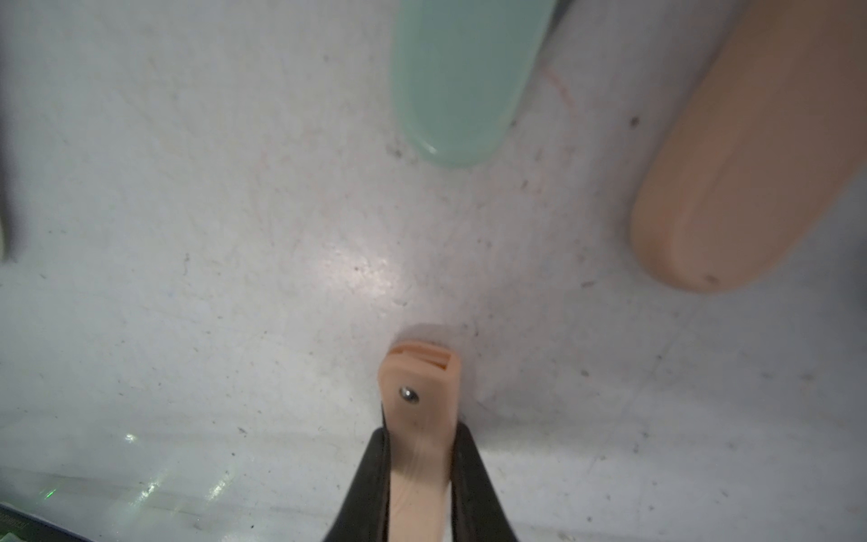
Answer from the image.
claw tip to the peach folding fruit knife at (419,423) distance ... 18 millimeters.
